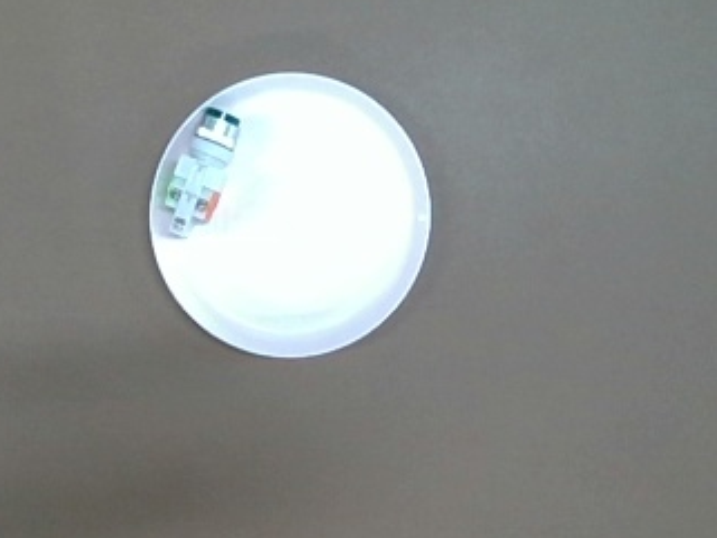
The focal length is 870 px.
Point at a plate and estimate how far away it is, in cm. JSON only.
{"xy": [307, 257], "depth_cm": 59.0}
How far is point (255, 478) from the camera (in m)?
0.62
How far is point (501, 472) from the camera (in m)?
0.62
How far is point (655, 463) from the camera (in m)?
0.61
